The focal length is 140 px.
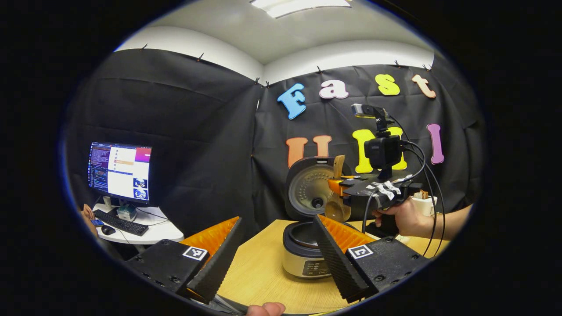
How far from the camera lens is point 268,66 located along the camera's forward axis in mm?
1900

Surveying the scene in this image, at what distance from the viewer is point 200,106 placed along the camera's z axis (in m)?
0.755

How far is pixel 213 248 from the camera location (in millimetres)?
73

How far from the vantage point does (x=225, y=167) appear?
2.929 ft

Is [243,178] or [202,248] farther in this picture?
[243,178]

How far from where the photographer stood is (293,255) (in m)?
0.229

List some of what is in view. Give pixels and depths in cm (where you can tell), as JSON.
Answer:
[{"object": "wooden tabletop", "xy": [263, 272]}, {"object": "keyboard", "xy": [121, 223]}, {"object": "wooden spoon", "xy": [337, 199]}, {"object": "white chopstick holder", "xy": [425, 204]}, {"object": "lit monitor", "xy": [120, 172]}, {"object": "rice cooker", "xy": [304, 254], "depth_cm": 21.9}]

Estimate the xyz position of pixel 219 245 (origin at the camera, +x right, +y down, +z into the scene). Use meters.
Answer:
(-0.046, 0.074, 0.079)

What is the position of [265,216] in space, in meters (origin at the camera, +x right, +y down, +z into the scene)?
(-0.108, 0.466, 0.935)

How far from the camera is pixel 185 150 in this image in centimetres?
69.1

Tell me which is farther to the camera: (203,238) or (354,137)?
(354,137)

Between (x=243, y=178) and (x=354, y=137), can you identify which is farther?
(x=243, y=178)

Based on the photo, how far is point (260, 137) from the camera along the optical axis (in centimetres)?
107.8

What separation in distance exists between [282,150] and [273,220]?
0.574 m

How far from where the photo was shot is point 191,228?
64.8cm

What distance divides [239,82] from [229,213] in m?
1.196

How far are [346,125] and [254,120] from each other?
749mm

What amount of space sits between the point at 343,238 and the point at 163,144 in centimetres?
87.9
